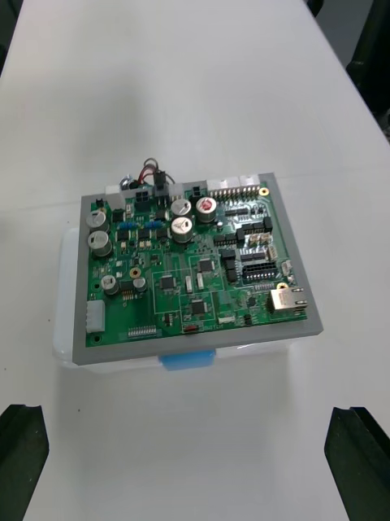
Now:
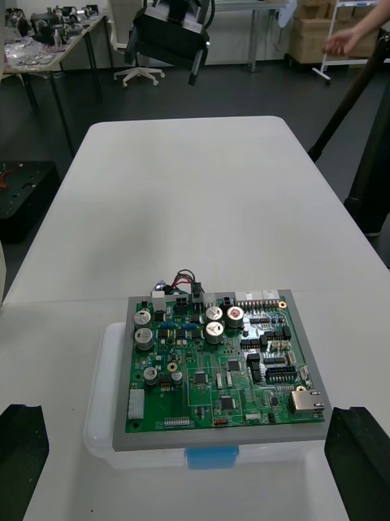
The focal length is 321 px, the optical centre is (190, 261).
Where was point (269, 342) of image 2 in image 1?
[247, 236]
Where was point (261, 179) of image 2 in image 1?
[246, 42]
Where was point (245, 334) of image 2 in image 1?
[219, 230]
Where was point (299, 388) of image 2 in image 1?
[280, 285]
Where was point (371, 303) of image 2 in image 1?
[368, 185]
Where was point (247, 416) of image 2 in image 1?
[220, 320]
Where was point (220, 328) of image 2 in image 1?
[188, 224]
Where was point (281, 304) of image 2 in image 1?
[262, 190]
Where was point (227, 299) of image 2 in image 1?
[196, 189]
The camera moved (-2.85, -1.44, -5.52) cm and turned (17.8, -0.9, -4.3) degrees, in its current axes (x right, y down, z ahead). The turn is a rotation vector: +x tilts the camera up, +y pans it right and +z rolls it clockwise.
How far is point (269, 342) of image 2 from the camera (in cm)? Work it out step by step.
Match in image 1: (247, 236)
Lens distortion: small
Without the rotation = (247, 236) rotated by (-17.8, 0.9, 4.3) degrees = (252, 342)
Disparity in x = 252 - 269 = -17 px
Pixels from centre = 252 - 190 = 62 px
Depth = (focal length × move right - pixels from centre × move ahead) / disparity = (321 × (-2.85) - 62 × (-5.52)) / (-17) = (-914.85 - (-342.24)) / (-17) = -572.61 / (-17) = 33.7 cm
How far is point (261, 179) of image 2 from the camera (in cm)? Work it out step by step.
Match in image 1: (246, 42)
Lens distortion: small
Without the rotation = (246, 42) rotated by (-17.8, 0.9, 4.3) degrees = (254, 170)
Disparity in y = 170 - 179 = -9 px, too small to triangulate
Depth by eye ≈ 86.9 cm
